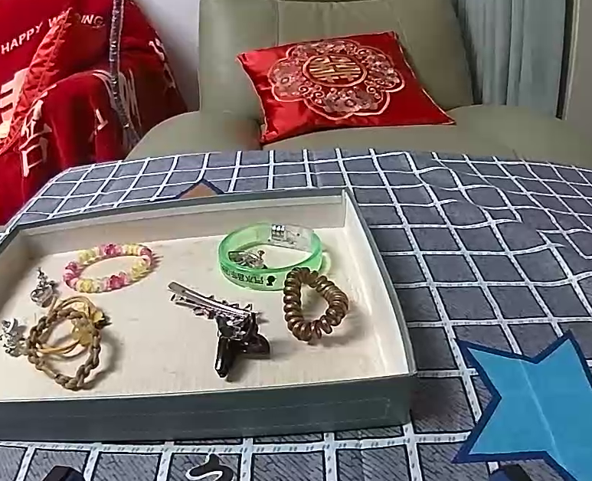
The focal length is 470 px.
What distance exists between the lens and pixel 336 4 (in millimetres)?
1251

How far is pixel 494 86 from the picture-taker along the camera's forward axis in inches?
50.40

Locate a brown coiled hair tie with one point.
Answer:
(315,305)

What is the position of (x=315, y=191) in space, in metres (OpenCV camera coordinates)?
(0.016, -0.040, 0.379)

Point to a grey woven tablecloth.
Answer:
[489, 274]

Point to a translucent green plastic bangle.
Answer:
(271, 259)

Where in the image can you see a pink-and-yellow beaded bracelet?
[108, 266]

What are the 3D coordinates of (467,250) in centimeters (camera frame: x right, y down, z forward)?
(13.5, 0.4, 35.8)

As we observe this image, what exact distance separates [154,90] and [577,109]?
4.146 ft

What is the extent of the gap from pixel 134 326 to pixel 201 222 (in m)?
0.123

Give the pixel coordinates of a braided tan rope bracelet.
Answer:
(68, 347)

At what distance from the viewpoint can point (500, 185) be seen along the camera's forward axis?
1.577ft

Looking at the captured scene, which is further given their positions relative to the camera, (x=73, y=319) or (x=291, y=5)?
(x=291, y=5)

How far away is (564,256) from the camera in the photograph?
33.7 cm

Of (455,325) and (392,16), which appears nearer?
(455,325)

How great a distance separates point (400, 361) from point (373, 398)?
3.0 cm

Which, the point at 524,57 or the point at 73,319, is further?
the point at 524,57

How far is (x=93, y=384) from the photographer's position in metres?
0.239

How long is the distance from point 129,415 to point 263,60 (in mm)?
1080

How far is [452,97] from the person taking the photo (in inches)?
50.90

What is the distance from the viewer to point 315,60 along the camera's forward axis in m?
1.069

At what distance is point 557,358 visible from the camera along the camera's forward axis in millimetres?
248
